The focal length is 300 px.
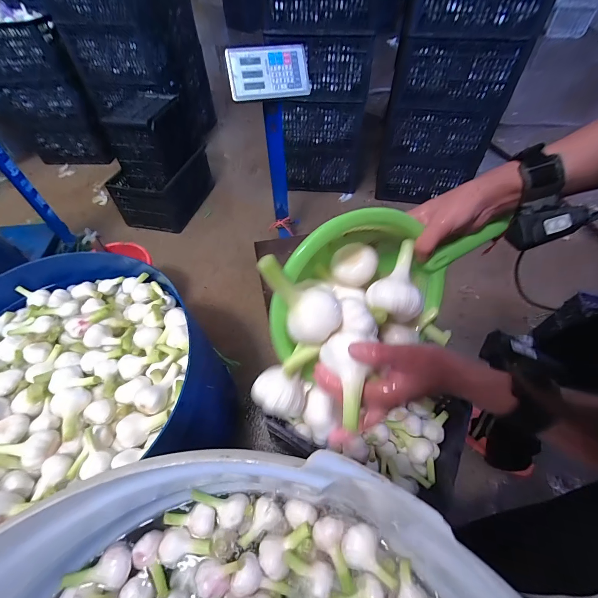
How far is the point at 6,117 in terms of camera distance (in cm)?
172.6

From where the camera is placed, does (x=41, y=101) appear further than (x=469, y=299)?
Yes

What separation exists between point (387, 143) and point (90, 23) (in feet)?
4.803

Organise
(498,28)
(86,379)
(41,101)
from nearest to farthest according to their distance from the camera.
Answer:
(86,379) < (498,28) < (41,101)

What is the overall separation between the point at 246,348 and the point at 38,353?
0.615 m

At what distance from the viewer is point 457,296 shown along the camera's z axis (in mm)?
1207

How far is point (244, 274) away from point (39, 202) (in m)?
0.841

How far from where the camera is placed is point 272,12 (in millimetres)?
1138

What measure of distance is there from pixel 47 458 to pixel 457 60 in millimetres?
1556

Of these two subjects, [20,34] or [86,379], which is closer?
[86,379]

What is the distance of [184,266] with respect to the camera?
54.26 inches

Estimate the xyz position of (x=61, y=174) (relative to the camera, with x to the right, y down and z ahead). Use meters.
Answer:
(-1.429, -0.749, 1.831)

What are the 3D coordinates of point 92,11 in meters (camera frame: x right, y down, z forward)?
(-0.917, -1.276, 1.353)

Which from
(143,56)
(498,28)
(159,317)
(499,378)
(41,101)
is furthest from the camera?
(41,101)

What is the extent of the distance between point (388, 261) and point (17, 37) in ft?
7.162

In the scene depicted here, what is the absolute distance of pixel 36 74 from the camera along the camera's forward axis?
1589 millimetres

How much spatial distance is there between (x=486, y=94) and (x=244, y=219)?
3.731 feet

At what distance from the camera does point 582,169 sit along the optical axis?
29.9cm

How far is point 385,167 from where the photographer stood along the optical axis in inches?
56.60

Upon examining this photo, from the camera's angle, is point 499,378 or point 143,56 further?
point 143,56

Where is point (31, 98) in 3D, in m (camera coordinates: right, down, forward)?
(-1.471, -1.103, 1.673)

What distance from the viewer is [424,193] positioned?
1497 millimetres

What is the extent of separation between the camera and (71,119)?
1761 mm
